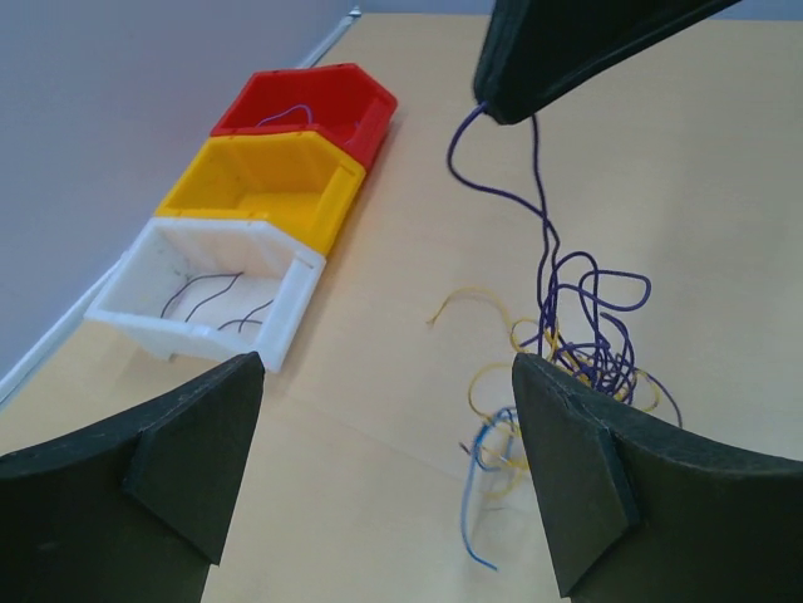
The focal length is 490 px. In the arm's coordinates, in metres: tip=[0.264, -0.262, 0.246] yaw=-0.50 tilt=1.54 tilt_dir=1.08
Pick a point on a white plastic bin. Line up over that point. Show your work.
White plastic bin: at (173, 251)
Spot straight below the gripper: (488, 534)
Error right in the image: about -0.290 m
Error up in the image: about 0.279 m
Image right, in the arm's axes = (cos(yaw), sin(yaw)) = (cos(-0.50), sin(-0.50)) = (0.878, -0.479)
Image up, in the arm's axes = (-sin(yaw), cos(yaw)) = (0.479, 0.878)
Move = error right * image right + error up * image up = -0.290 * (0.878, -0.479) + 0.279 * (0.479, 0.878) = (-0.121, 0.384) m
Goal = tip + move = (0.264, -0.262) + (-0.121, 0.384) = (0.143, 0.122) m
Length of the move = sqrt((-0.121)^2 + 0.384^2) = 0.403 m
Lined up to begin with (within 0.02 m)? 0.403 >= 0.02, so no
